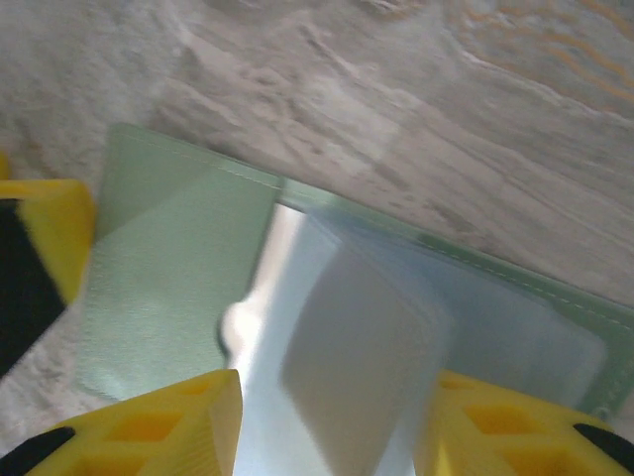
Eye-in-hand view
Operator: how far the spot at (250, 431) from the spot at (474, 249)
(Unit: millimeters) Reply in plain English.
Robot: My estimate is 90 millimeters.
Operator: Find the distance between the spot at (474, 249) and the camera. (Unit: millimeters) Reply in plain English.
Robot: Roughly 101 millimeters.
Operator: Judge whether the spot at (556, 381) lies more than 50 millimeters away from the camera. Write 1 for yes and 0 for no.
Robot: 1
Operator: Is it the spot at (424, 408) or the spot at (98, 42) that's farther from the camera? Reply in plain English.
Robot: The spot at (98, 42).
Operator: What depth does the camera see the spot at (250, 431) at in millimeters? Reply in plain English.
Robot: About 124 millimeters from the camera.
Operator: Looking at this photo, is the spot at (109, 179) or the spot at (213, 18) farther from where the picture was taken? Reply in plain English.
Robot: The spot at (109, 179), it's more distant.
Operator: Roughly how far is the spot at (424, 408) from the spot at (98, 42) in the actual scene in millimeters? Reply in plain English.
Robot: Around 158 millimeters, point to point.
